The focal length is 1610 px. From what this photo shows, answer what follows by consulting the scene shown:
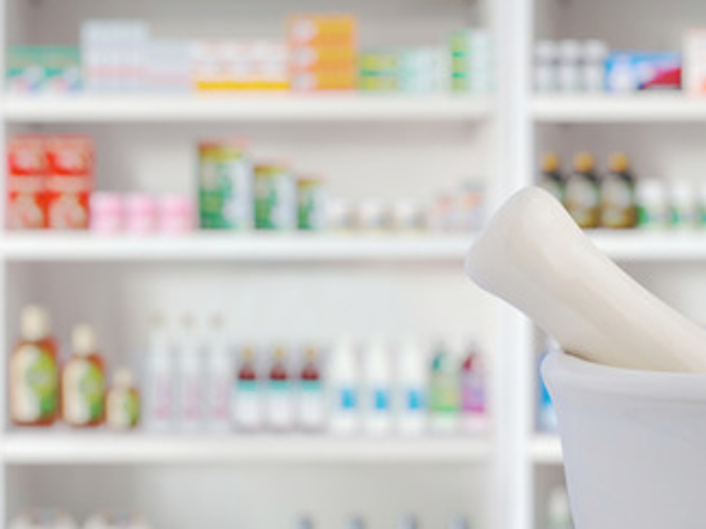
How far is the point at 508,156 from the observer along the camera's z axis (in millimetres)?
3406

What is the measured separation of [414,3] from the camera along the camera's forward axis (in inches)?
149

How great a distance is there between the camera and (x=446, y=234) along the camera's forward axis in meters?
3.51

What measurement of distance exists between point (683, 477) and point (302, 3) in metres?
3.20

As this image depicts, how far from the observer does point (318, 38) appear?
3478mm

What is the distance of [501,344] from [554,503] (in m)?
0.39

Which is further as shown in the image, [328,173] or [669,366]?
[328,173]

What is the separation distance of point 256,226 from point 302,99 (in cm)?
30

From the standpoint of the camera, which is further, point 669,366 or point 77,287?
point 77,287

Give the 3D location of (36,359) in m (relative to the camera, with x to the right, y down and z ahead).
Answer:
(-0.70, 0.21, 3.53)

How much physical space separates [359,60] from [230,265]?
0.65 m

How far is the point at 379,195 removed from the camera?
3.83 m

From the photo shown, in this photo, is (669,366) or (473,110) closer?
(669,366)

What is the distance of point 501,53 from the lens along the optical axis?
11.3 feet

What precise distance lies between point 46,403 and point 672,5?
1.71 meters

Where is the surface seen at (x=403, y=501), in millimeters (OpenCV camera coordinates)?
(121, 572, 3867)

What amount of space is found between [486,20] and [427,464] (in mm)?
1070

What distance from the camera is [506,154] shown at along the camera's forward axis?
11.2 ft

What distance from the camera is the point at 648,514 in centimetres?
70

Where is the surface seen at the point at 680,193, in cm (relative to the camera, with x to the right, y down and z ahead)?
(71, -15, 347)

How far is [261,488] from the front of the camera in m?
3.88
